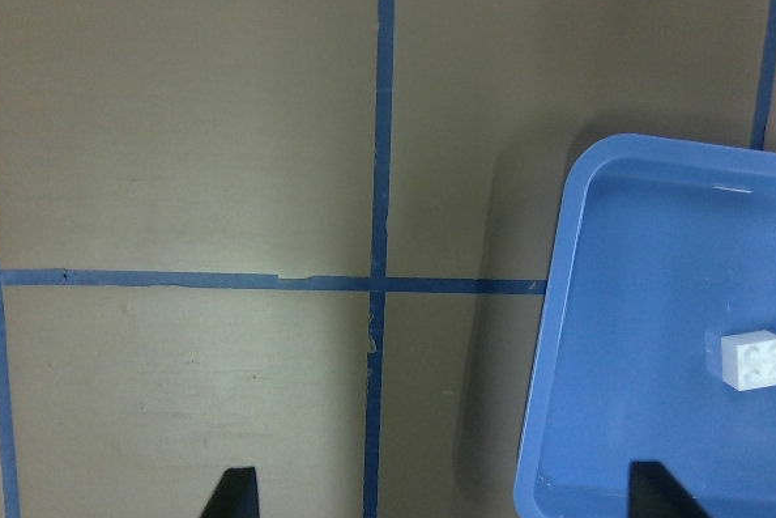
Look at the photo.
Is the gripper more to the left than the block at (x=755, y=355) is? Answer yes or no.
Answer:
Yes.
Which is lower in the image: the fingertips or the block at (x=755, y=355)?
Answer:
The fingertips.
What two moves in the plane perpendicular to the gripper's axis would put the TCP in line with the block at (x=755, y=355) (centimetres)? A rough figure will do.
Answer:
22 centimetres to the right / 3 centimetres down.
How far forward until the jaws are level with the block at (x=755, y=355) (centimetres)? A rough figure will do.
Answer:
23 centimetres.
